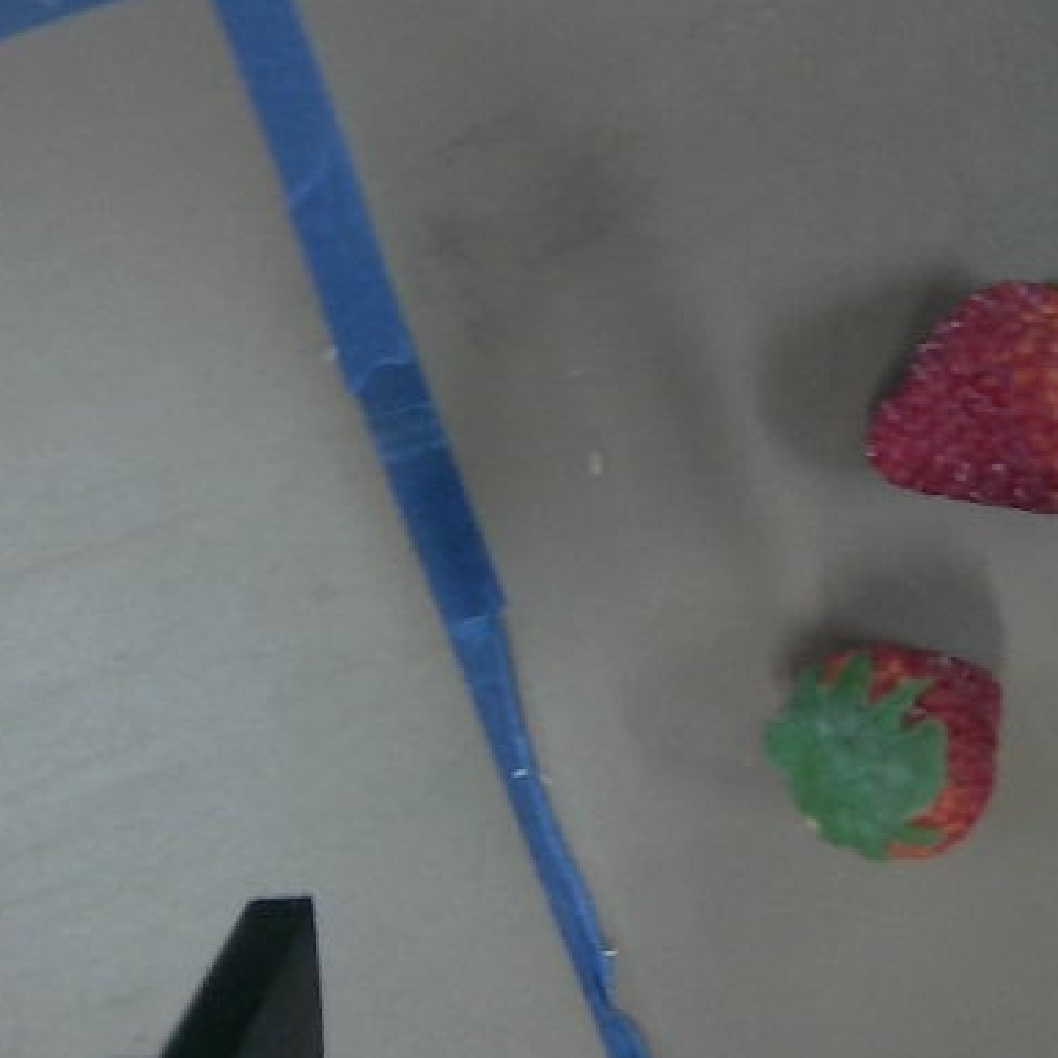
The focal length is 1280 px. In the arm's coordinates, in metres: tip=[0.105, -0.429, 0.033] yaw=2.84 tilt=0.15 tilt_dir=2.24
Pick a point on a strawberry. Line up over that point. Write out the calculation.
Strawberry: at (1031, 402)
Spot straight below the gripper: (647, 780)
Offset right in the image ≈ 0.048 m
Offset up in the image ≈ 0.062 m
Image right, in the arm's axes = (cos(yaw), sin(yaw)) = (cos(2.84), sin(2.84)) = (-0.955, 0.297)
Image up, in the arm's axes = (-sin(yaw), cos(yaw)) = (-0.297, -0.955)
Move = offset right * image right + offset up * image up = 0.048 * (-0.955, 0.297) + 0.062 * (-0.297, -0.955) = (-0.064, -0.045) m
Goal = tip + move = (0.105, -0.429) + (-0.064, -0.045) = (0.041, -0.474) m
Distance to move = sqrt((-0.064)^2 + (-0.045)^2) = 0.078 m
Already lined up (within 0.02 m)? 0.078 >= 0.02, so no
